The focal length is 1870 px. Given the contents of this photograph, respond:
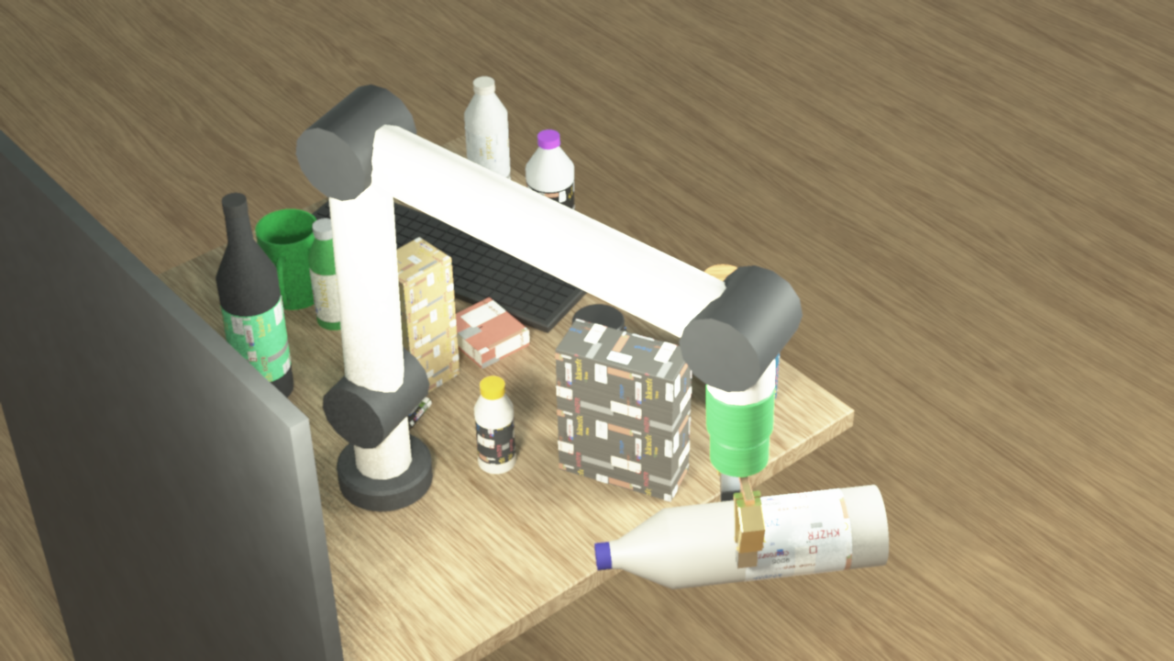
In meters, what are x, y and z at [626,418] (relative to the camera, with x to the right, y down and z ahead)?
(0.047, 0.104, 2.211)

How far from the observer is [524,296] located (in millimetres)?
2553

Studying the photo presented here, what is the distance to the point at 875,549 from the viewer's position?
6.565 ft

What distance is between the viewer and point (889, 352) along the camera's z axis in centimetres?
357.2

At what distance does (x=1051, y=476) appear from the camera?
3.307 metres

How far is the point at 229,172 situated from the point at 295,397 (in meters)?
1.741

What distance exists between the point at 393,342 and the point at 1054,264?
201.4 centimetres

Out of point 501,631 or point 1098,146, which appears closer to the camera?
point 501,631

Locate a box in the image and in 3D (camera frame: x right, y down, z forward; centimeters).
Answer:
[489,333], at (-12.9, 0.4, 247.6)

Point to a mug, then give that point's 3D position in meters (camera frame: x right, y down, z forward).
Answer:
[289, 253], at (-0.398, -0.102, 2.502)

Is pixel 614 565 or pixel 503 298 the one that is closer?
pixel 614 565

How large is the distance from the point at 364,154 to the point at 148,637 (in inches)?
34.72

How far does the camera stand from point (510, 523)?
2244 millimetres

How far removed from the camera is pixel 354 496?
7.396 ft

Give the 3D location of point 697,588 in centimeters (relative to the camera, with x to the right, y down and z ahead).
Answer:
(18.4, 42.8, 311.5)

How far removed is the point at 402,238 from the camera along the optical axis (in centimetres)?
265.8

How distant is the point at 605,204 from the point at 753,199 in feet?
1.027

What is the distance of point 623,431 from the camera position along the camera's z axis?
2.227 meters
